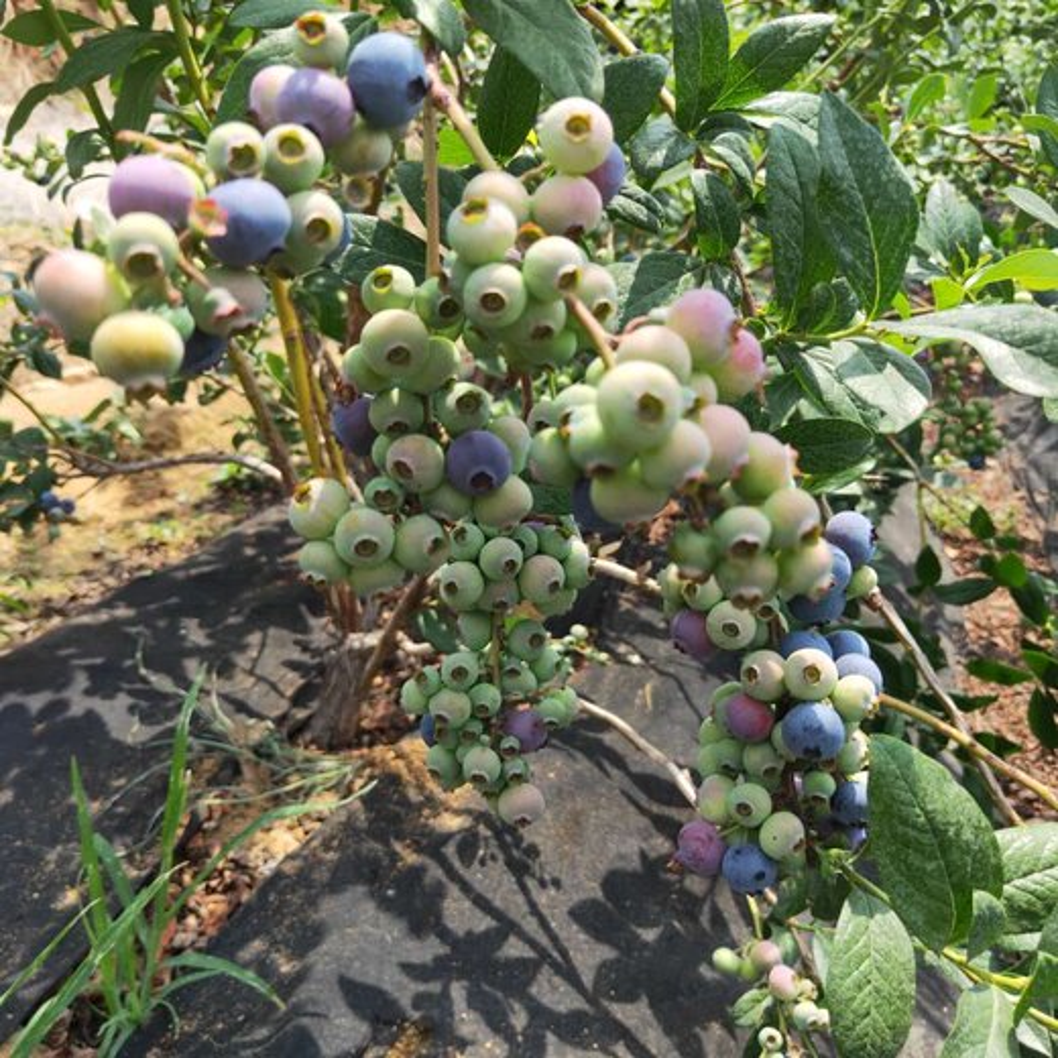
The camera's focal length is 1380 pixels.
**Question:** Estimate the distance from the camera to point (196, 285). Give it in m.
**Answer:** Approximately 0.214 m.

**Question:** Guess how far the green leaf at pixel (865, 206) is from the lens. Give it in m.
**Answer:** Approximately 0.315 m.

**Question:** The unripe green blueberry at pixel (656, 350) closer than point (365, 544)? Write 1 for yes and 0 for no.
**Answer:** 1

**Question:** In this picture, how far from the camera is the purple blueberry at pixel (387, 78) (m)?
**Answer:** Approximately 0.233 m.

